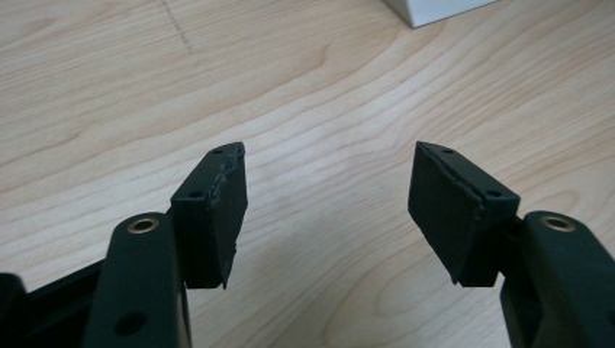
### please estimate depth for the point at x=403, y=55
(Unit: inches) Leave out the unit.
7.2

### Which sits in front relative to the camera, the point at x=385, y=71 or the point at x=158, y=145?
point at x=158, y=145

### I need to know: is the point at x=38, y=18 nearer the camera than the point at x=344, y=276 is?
No

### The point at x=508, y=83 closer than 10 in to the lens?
Yes

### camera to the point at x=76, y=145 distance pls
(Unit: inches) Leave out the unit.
5.7

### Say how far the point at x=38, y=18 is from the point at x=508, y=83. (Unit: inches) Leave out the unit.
10.9

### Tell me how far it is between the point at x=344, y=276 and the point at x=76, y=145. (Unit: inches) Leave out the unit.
5.3

